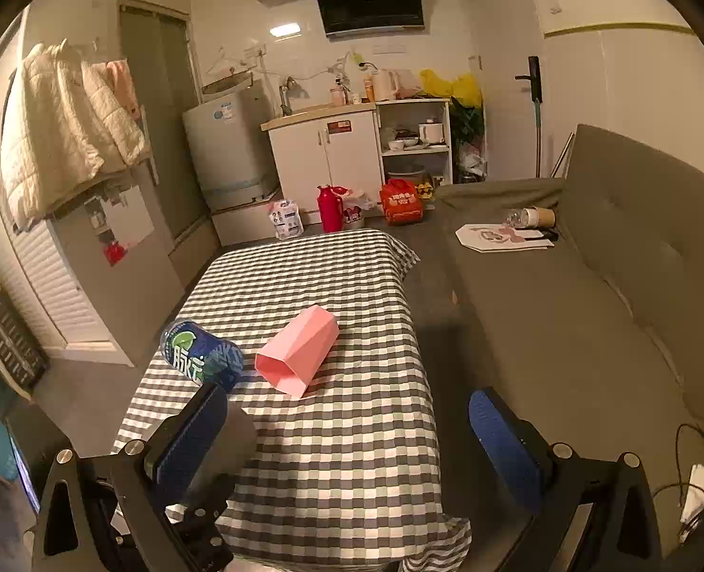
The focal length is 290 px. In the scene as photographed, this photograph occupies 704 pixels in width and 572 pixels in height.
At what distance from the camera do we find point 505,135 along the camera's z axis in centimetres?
150.3

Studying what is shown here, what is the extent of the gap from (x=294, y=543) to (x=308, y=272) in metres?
0.422

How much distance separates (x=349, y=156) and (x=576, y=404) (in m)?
1.821

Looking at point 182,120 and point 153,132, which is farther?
point 182,120

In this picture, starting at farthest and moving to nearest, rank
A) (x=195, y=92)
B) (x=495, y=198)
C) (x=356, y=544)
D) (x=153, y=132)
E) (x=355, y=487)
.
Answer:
1. (x=195, y=92)
2. (x=153, y=132)
3. (x=495, y=198)
4. (x=355, y=487)
5. (x=356, y=544)

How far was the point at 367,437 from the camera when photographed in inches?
9.82

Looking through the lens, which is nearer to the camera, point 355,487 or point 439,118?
point 355,487

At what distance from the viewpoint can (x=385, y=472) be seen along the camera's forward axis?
0.706ft

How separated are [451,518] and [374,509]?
0.227 ft

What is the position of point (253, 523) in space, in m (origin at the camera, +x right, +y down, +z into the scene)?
(-0.088, 0.208, 0.183)

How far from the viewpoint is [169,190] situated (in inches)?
60.25

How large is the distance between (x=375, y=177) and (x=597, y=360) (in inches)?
67.64

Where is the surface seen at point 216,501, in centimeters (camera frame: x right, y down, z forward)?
(-9.1, 14.3, 14.0)

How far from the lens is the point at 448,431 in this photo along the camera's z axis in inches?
27.15

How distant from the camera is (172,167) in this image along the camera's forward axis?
1.540m

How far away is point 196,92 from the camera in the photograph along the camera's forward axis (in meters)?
1.730

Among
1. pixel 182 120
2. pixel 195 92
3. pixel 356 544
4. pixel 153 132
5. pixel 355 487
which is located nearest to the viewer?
pixel 356 544

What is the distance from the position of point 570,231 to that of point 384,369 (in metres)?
0.969

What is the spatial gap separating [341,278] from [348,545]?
386mm

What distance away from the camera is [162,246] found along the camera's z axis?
1.415 meters

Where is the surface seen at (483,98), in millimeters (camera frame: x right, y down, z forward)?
(958, -1385, 1661)

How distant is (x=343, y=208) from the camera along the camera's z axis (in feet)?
5.694

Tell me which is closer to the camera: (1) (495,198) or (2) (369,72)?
(1) (495,198)
